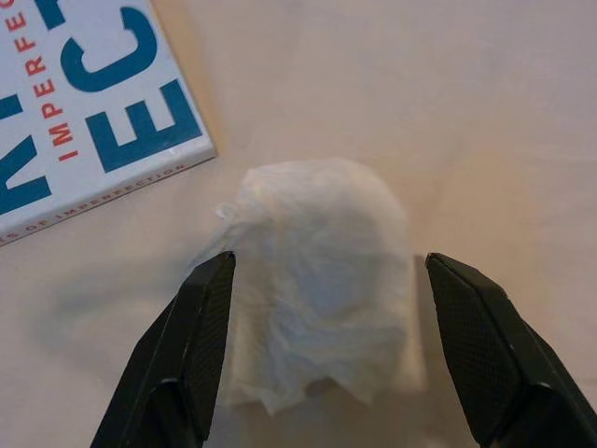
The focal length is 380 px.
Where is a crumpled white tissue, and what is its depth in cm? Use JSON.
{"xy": [317, 279], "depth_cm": 9.9}
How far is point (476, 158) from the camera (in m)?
0.123
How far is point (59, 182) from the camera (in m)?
0.118
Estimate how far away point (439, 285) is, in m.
0.089
